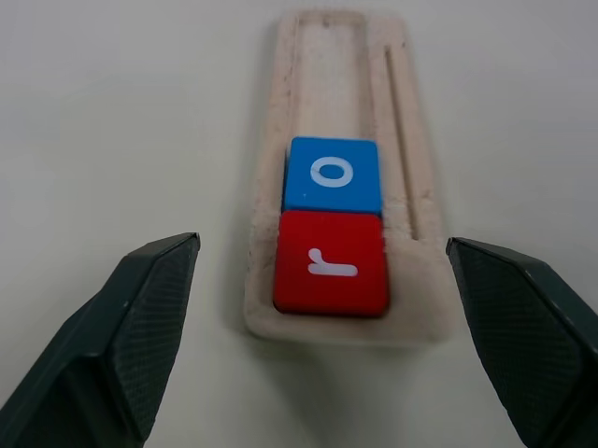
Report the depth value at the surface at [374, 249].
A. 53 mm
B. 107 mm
B
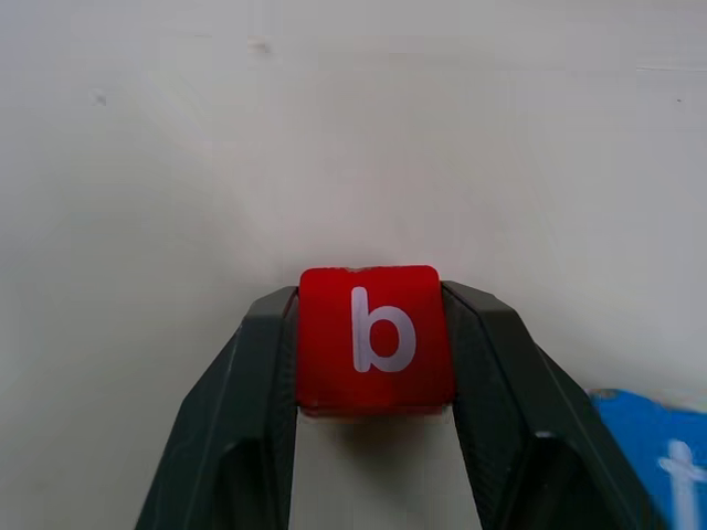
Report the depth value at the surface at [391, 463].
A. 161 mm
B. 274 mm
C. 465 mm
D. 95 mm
D
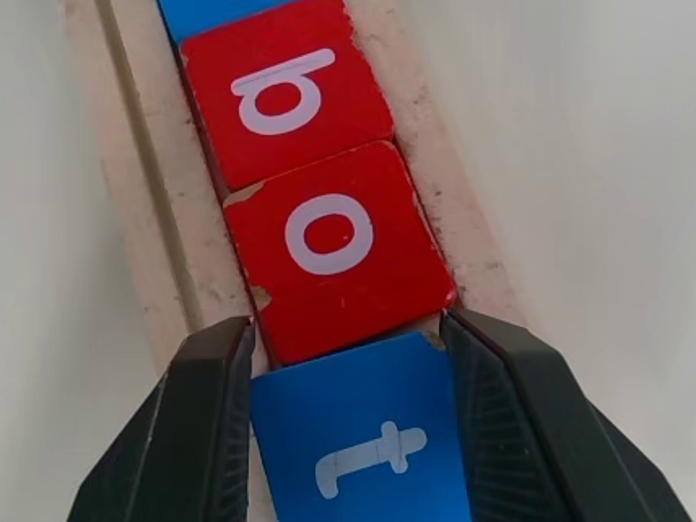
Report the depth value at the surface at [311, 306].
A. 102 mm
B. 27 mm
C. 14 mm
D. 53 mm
A
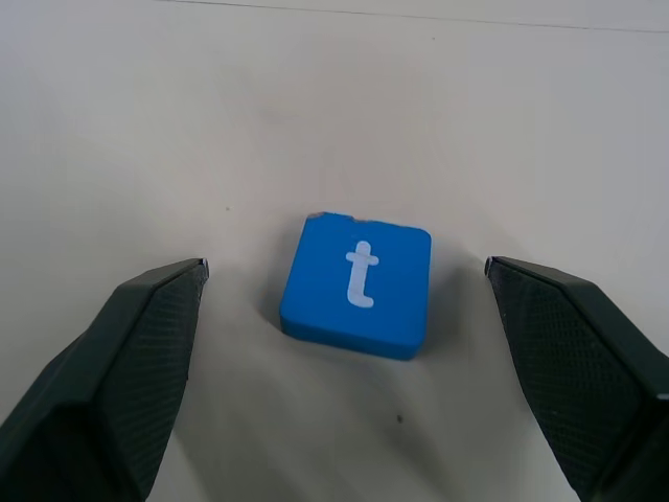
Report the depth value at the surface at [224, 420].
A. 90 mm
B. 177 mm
A
